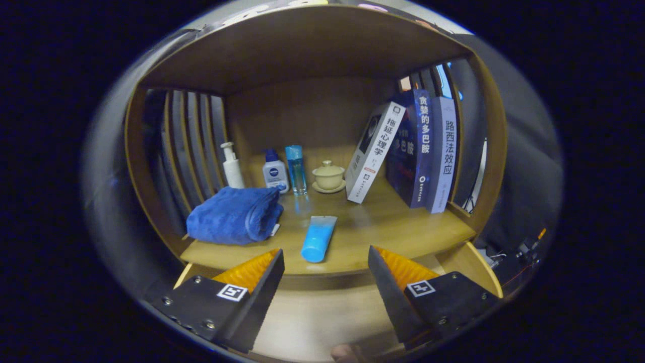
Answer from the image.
**How far off is the towel near [234, 216] from whoever took this picture, in cm?**
23.7

**Say the depth of point [263, 249]. (Unit: cm)**
23.3

**I want to know how far the tube near [318, 238] is from the camera. (Unit: cm)**
21.4

**Let me know the depth of the pump bottle near [232, 166]. (Unit: cm)**
39.1

**Please report the distance between the lens and the worktop near [383, 229]. (Unit: cm)**
25.9

**Need to know the nearer one: point [312, 297] or the flask near [275, 172].**
point [312, 297]

**Depth estimate for the lidded cup near [328, 176], please. (Unit: cm)**
40.6

**How far away does point [191, 193] sit from the point where this was shot, in cm?**
27.6

